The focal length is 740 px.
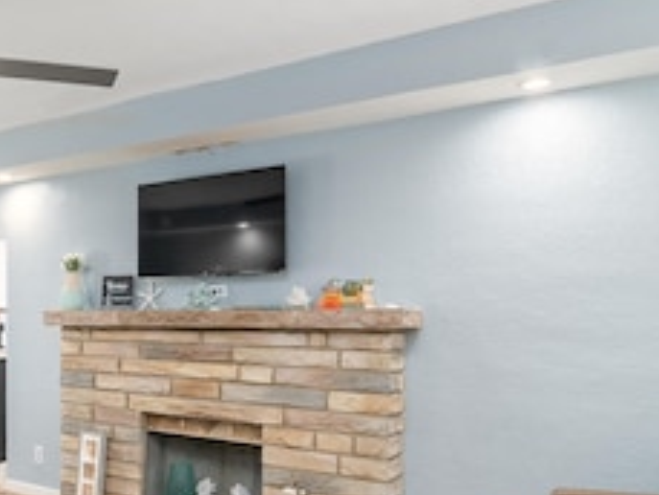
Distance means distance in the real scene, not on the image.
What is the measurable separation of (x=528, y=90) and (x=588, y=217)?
584 mm

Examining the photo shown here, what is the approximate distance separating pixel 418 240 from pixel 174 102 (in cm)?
145

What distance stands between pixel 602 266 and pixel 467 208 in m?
0.58

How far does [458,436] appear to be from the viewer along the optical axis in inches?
144

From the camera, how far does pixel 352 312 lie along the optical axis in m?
3.60

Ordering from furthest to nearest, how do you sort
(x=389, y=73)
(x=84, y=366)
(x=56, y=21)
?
(x=84, y=366), (x=389, y=73), (x=56, y=21)

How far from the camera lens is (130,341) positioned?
422cm

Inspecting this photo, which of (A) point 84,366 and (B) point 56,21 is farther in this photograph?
(A) point 84,366

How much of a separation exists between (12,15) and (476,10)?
1.83 metres

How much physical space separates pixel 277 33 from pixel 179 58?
512mm

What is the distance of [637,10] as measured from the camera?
125 inches

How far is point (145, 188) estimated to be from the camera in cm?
428

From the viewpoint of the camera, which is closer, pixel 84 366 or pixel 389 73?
pixel 389 73

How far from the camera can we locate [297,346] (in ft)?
12.4

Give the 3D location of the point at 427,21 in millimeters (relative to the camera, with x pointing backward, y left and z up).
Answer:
(-3384, -332, 907)

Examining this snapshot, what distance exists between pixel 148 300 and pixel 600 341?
89.4 inches

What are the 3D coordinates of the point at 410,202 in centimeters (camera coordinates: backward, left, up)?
(-382, -32, 20)

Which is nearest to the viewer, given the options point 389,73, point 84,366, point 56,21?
point 56,21

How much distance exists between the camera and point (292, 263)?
4.00 metres

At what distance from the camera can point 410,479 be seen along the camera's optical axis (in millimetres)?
3701

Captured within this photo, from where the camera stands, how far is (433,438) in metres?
3.68

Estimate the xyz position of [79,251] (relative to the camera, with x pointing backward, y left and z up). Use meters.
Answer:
(-4.65, 1.64, -0.02)

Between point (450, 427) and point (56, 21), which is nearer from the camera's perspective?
point (56, 21)
